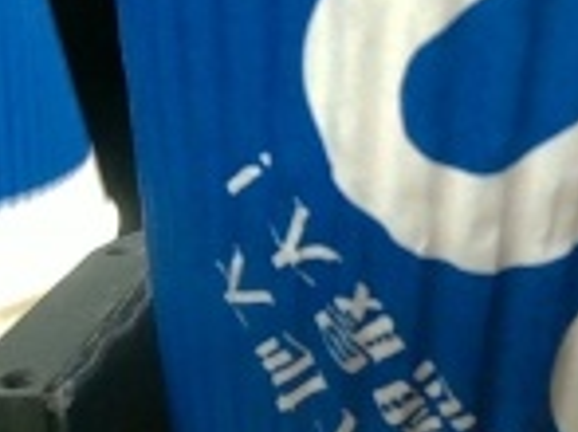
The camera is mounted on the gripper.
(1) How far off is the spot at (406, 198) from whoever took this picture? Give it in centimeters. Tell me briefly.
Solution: Depth: 5.2 cm.
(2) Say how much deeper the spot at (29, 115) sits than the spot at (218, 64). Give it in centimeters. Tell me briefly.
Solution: 15.7 cm, approximately.
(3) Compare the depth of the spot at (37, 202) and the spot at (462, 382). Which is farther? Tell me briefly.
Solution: The spot at (37, 202), I'd say.
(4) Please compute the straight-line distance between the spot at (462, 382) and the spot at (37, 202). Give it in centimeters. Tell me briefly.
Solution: Around 17.6 cm, point to point.
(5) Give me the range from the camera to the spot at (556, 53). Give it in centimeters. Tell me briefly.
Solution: That's 4.7 cm.
